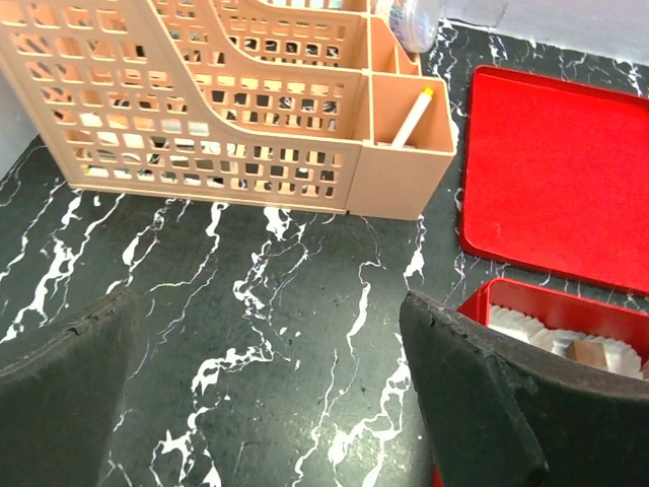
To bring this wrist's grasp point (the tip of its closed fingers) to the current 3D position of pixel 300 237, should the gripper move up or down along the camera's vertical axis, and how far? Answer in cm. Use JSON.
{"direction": "up", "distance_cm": 2.4}

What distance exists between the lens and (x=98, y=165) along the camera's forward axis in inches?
14.62

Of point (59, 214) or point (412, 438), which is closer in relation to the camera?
point (412, 438)

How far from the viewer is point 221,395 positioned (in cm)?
30.8

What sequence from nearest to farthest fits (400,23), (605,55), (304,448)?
(304,448) → (400,23) → (605,55)

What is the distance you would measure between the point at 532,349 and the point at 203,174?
1.018ft

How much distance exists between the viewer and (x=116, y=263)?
348 millimetres

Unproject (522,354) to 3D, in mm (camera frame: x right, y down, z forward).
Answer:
(40, 23, 93)

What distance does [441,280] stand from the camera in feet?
1.25

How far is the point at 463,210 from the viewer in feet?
1.34

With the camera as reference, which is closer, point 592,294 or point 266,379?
point 266,379

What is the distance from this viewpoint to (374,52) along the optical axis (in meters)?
0.42

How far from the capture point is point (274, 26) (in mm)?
423

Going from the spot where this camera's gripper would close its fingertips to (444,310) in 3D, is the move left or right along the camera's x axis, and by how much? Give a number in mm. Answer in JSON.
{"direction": "right", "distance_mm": 51}

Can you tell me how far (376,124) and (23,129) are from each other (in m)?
0.34

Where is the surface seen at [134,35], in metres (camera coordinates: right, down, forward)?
(-0.114, -0.125, 0.251)

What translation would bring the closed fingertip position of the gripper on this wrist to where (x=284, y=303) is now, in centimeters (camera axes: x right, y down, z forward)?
(-1.3, 2.9, 20.2)

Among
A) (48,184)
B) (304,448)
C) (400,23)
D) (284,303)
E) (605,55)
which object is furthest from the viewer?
(605,55)

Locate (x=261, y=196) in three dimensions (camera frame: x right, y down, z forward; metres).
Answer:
(-0.057, -0.041, 0.384)

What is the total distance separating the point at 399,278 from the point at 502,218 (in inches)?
4.71

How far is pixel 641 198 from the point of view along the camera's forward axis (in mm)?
451

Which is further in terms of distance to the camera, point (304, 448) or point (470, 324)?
point (304, 448)

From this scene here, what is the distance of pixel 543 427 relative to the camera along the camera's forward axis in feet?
0.24

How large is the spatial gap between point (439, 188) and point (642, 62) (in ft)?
1.13

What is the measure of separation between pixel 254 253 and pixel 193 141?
0.10 m

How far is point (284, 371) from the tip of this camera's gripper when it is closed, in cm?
19.1

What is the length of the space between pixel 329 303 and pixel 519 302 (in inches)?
5.53
